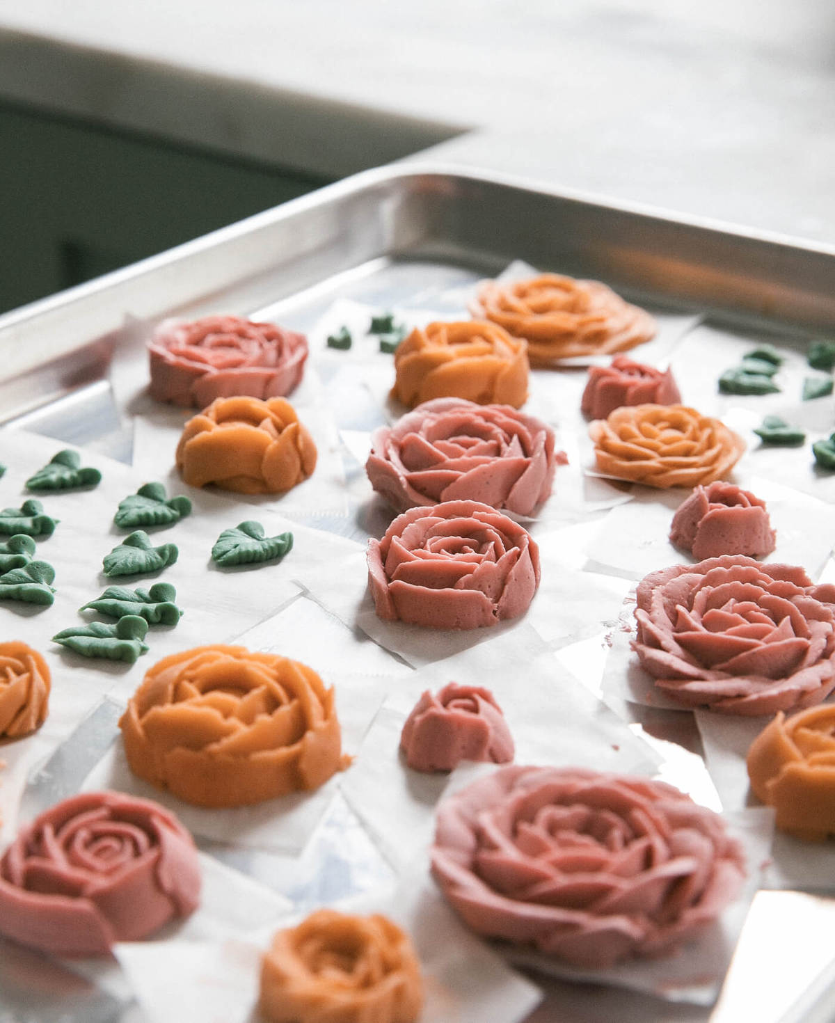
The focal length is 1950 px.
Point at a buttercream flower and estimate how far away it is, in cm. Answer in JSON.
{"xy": [582, 863], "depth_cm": 46.8}
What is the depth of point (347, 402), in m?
0.745
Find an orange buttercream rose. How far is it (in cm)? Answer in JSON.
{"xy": [232, 727], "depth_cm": 51.5}
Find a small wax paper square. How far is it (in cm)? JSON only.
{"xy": [527, 719], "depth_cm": 55.2}
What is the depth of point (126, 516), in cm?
64.2
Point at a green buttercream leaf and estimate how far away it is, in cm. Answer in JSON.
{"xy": [139, 604], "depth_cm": 59.3}
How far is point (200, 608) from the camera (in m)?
0.602
